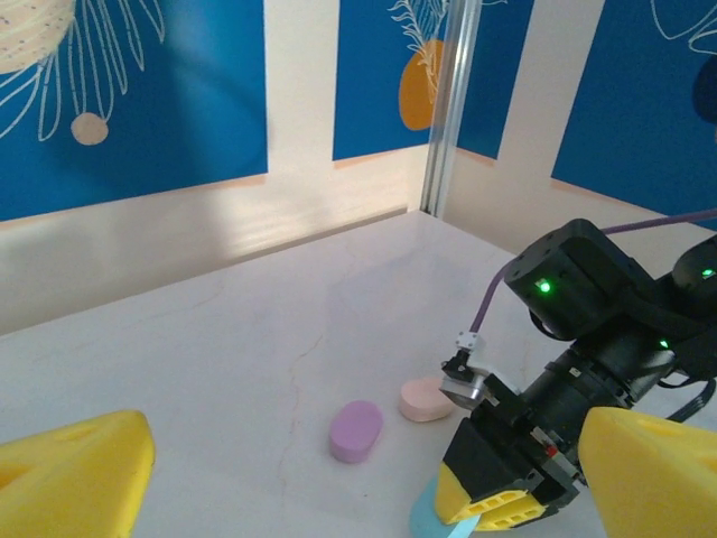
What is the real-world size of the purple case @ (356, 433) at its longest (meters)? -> In the real world, the longest dimension of the purple case @ (356, 433) is about 0.060 m.
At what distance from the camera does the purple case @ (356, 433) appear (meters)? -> The purple case @ (356, 433) is at a depth of 0.395 m.
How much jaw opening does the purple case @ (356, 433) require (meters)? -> The purple case @ (356, 433) is approximately 0.043 m in width.
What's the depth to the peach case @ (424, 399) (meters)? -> The scene depth at the peach case @ (424, 399) is 0.443 m.
